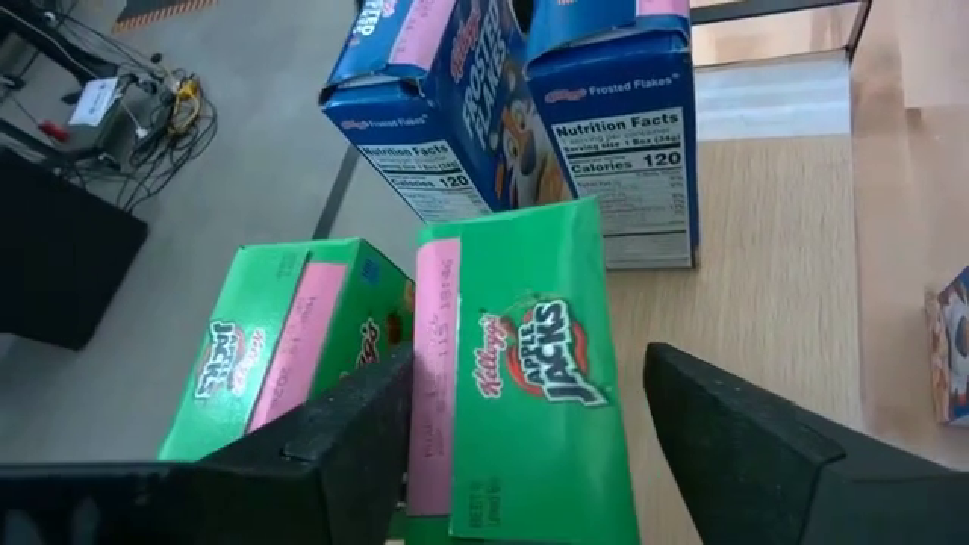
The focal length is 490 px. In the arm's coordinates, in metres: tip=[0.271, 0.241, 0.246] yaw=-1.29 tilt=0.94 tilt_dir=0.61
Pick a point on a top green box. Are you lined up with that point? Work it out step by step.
Top green box: at (529, 377)
Going straight down, the gripper lands at: (534, 362)
Error right in the picture ≈ 0.004 m
Error up in the picture ≈ -0.008 m
Picture right, in the arm's axes = (cos(yaw), sin(yaw)) = (cos(-1.29), sin(-1.29)) = (0.277, -0.961)
Picture up, in the arm's axes = (-sin(yaw), cos(yaw)) = (0.961, 0.277)
Move = error right × picture right + error up × picture up = 0.004 × (0.277, -0.961) + (-0.008) × (0.961, 0.277) = (-0.007, -0.006) m
Goal = tip + move = (0.271, 0.241) + (-0.007, -0.006) = (0.264, 0.235) m
Length of the move = √((-0.007)² + (-0.006)²) = 0.009 m
Lined up (within 0.02 m)? 0.009 < 0.02, so yes
